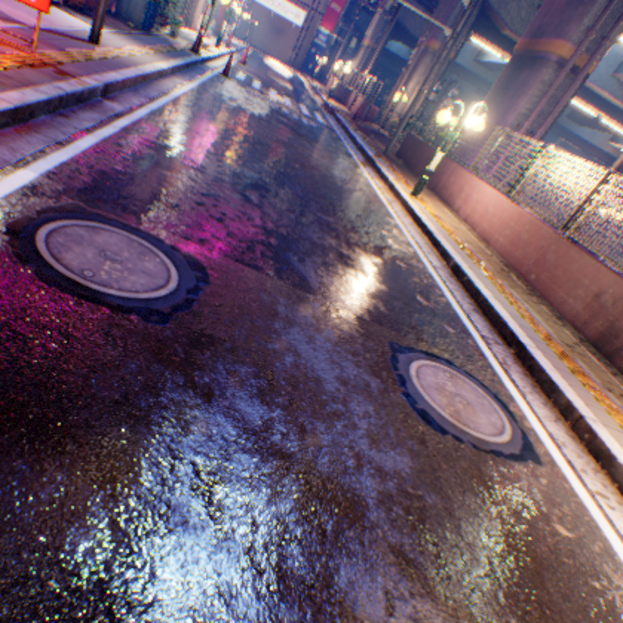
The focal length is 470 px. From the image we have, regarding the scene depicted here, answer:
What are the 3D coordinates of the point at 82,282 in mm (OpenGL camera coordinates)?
(-1531, 186, -3048)

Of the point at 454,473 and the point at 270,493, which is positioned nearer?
the point at 270,493

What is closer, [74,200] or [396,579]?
[396,579]

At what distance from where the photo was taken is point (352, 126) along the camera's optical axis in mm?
23922

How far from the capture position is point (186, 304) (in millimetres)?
3462

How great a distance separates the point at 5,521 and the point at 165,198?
4037 millimetres

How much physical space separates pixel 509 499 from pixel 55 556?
3.02 metres

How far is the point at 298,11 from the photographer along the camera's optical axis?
56.0m

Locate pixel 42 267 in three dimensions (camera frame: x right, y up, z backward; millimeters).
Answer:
(-1758, 279, -2964)

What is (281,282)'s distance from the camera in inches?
184

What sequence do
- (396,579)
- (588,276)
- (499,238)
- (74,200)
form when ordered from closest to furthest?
(396,579), (74,200), (588,276), (499,238)

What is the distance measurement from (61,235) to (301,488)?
99.9 inches

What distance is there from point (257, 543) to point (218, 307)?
2008 mm

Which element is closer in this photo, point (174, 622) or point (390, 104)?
point (174, 622)

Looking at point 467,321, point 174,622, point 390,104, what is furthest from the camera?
point 390,104

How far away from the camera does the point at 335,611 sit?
195cm

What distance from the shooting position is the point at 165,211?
476 centimetres

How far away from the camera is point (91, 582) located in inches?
60.7

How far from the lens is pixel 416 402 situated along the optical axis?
3959 millimetres

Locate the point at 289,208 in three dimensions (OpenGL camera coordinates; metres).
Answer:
(-0.35, 1.47, -7.14)

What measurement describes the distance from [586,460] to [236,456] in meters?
3.75

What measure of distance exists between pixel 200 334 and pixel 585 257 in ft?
25.6

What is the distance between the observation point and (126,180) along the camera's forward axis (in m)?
4.95
